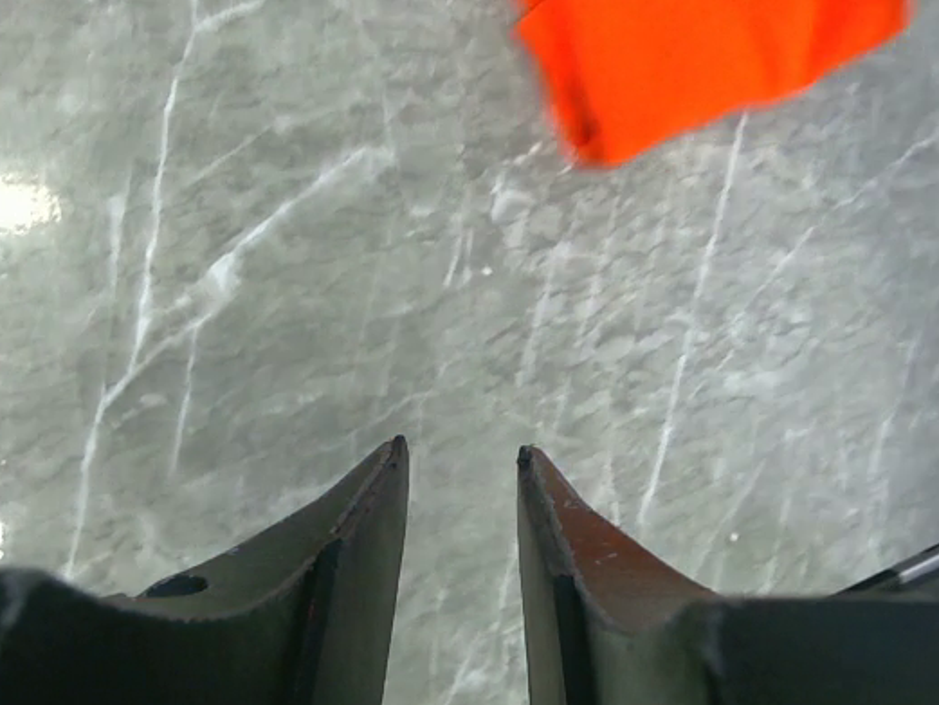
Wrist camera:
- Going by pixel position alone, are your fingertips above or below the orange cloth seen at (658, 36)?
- Below.
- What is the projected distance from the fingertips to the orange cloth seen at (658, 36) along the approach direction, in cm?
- 26.7 centimetres.
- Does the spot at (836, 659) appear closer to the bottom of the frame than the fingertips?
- Yes.
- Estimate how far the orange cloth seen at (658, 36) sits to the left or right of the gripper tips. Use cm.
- 8.5 centimetres to the right.
